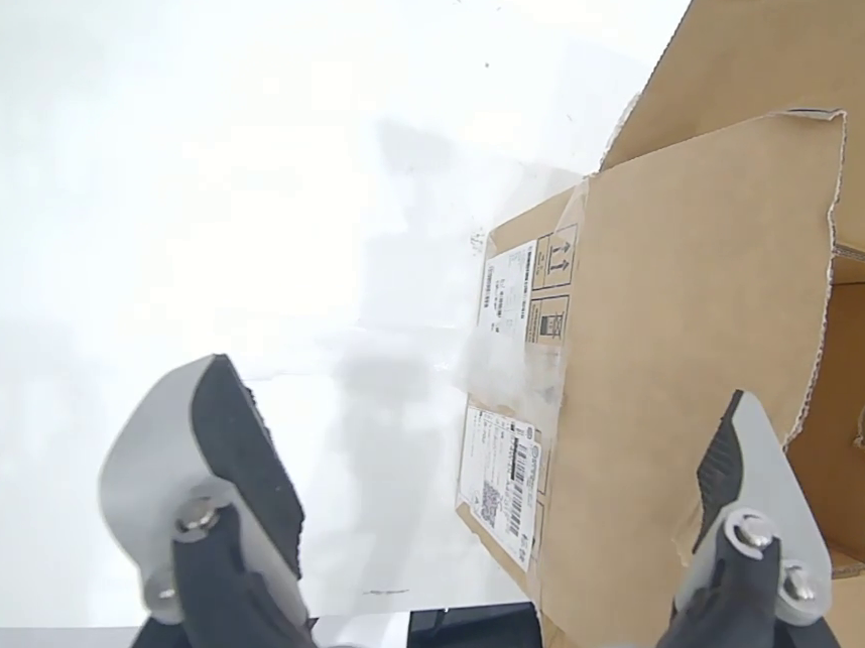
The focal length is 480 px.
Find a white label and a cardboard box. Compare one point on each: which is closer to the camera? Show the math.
White label: at (507, 280), depth ≈ 34.5 cm
Cardboard box: at (816, 144), depth ≈ 14.4 cm
Depths: 14.4 < 34.5
Closer: cardboard box
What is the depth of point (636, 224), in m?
0.21
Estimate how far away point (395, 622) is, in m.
0.40
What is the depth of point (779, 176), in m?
0.15
